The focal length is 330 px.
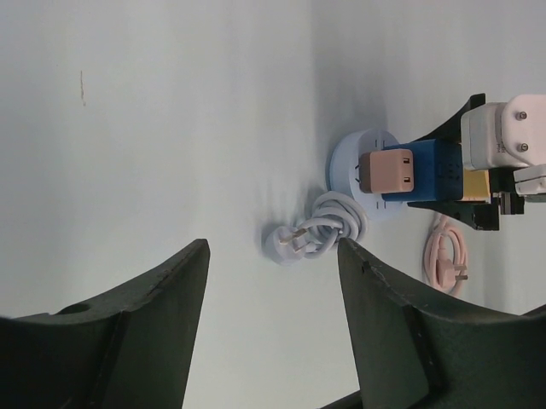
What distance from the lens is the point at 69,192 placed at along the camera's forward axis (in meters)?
0.24

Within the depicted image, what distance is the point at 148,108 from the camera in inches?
10.41

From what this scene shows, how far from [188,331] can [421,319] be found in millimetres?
83

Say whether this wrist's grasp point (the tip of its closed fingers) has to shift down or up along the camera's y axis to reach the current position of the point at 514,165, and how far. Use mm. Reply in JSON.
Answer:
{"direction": "up", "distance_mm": 43}

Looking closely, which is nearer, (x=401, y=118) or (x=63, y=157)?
(x=63, y=157)

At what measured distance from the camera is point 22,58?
22.2 cm

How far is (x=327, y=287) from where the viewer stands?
0.36 meters

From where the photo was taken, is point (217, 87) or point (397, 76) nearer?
point (217, 87)

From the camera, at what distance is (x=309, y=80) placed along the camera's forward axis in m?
0.35

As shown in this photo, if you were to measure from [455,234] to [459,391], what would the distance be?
0.48m

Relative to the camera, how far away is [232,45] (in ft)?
0.99

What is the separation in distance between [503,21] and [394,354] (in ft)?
2.34

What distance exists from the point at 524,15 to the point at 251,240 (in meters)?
0.69

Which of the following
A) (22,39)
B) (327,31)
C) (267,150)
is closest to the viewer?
(22,39)

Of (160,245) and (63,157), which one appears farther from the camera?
(160,245)

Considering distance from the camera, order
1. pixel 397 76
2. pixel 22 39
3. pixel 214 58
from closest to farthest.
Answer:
pixel 22 39 → pixel 214 58 → pixel 397 76

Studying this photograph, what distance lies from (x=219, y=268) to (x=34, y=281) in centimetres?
13.5

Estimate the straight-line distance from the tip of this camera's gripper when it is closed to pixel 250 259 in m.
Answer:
0.17

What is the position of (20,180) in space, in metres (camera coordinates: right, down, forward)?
(-0.171, -0.016, 0.221)

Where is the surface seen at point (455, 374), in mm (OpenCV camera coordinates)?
(32, 30, 57)

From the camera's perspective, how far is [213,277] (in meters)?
0.29

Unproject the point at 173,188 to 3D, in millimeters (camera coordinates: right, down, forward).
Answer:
(-84, -13, 275)

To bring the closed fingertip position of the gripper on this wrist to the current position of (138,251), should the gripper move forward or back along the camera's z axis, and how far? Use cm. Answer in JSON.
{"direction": "forward", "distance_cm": 11.1}

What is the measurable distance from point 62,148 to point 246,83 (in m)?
0.16

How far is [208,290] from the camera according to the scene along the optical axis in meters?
0.29

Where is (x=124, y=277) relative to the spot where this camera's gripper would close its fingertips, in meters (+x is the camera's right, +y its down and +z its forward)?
(-0.114, 0.039, 0.106)

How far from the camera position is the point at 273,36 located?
1.067 ft
